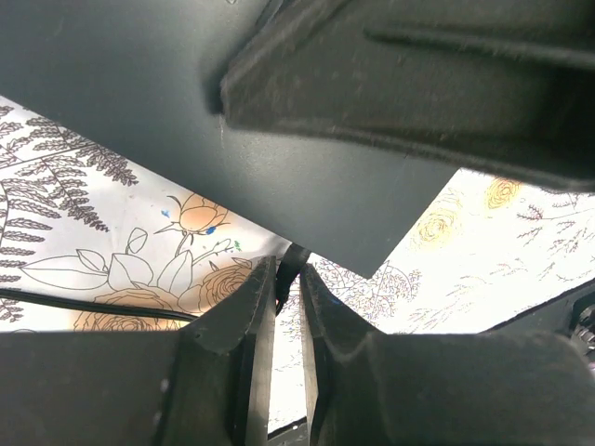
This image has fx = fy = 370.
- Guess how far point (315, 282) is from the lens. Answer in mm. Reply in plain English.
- The distance between the camera and point (315, 282) comes out to 115 mm.
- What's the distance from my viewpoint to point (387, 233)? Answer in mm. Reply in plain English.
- The photo places point (387, 233) at a depth of 130 mm.
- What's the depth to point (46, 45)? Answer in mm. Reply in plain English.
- The distance between the camera and point (46, 45) comes out to 81 mm.
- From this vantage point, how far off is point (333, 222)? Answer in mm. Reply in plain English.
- The z-distance from the camera to point (333, 222) is 119 mm.
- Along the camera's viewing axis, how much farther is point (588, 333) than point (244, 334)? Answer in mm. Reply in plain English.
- The extra depth of point (588, 333) over point (244, 334) is 240 mm.
